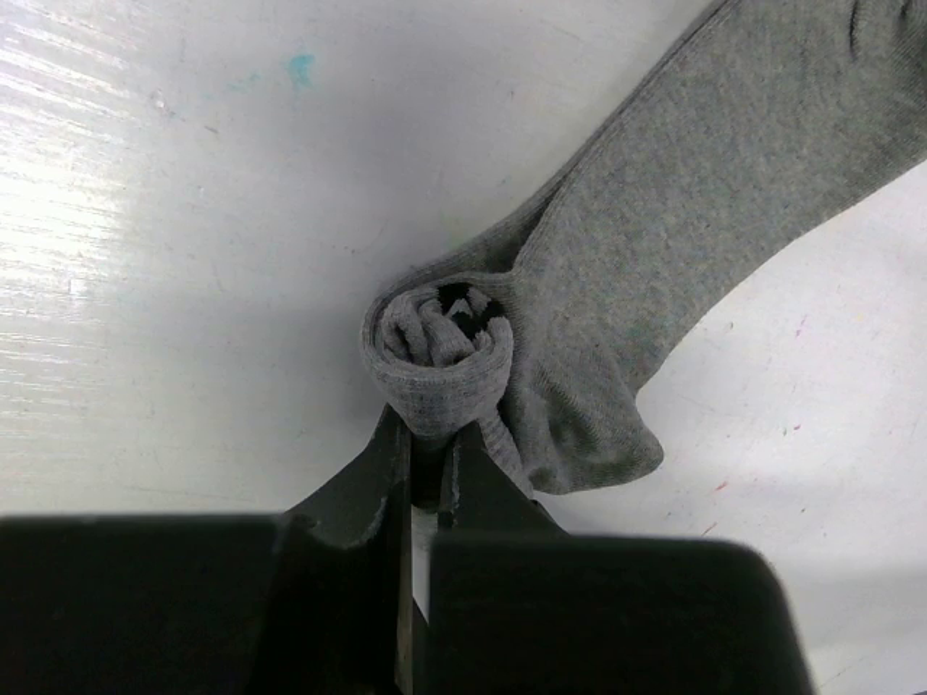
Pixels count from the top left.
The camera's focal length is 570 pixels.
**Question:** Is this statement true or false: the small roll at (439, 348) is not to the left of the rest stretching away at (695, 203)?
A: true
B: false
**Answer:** B

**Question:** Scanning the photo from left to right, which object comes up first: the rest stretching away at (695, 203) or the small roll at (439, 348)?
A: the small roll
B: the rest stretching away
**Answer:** A

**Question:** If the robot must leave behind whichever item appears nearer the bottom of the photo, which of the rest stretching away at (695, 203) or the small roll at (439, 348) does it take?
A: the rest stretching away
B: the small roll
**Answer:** A

